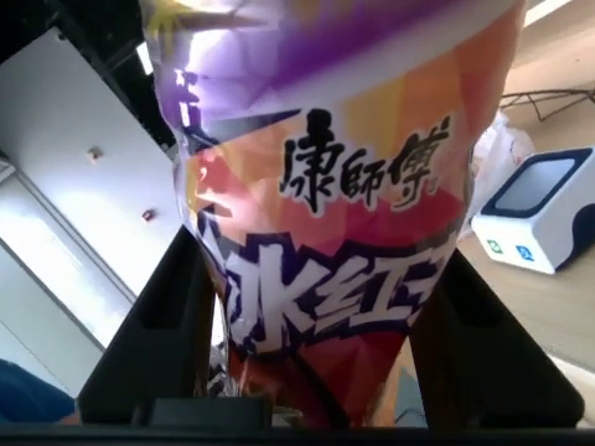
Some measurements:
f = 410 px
z offset the surface at (x=9, y=119) from the surface at (x=179, y=262): 11 feet
the surface at (x=50, y=99) observed depth: 11 feet
how much farther the surface at (x=120, y=176) is than the surface at (x=301, y=279): 11 feet
distance from the surface at (x=179, y=262) to the surface at (x=50, y=99): 13 feet
larger camera distance the surface at (x=103, y=113) or the surface at (x=584, y=169): the surface at (x=103, y=113)
